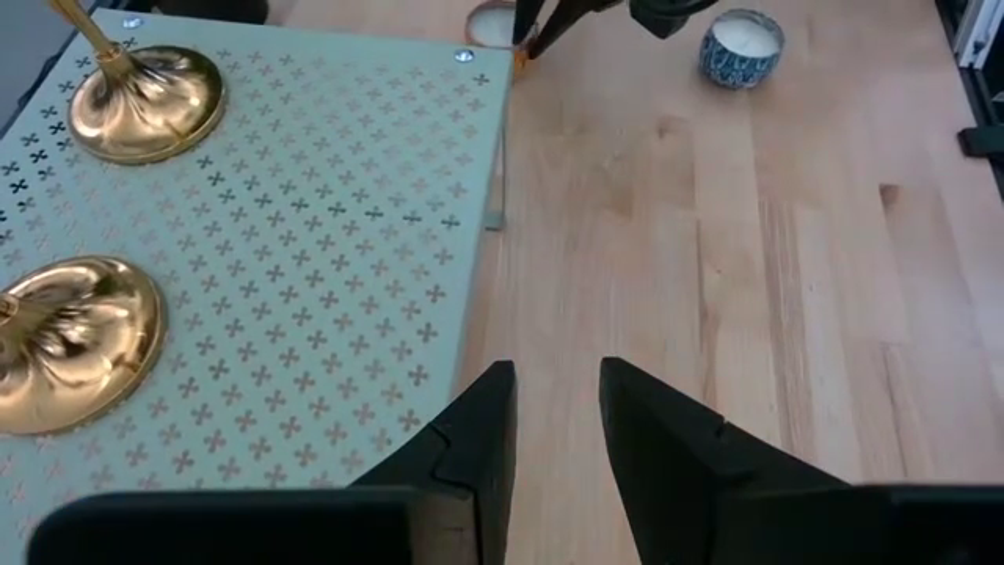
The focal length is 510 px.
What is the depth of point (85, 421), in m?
0.169
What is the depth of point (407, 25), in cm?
44.8
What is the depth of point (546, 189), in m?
0.377
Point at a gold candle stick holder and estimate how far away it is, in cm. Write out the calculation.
Location: (148, 104)
Edge pixels: (95, 154), (140, 48)
Size in the image = √((140 − 95)² + (154 − 48)²) = 115 px
Physical size ≈ 5.1 cm
Depth = focal length × physical size / size in the image = 510 × 5.1 / 115 = 22.6 cm
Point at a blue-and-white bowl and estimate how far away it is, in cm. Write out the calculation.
Location: (733, 69)
Edge pixels: (708, 33), (776, 66)
Size in the image = √((776 − 708)² + (66 − 33)²) = 76 px
Physical size ≈ 5.9 cm
Depth = focal length × physical size / size in the image = 510 × 5.9 / 76 = 39.6 cm
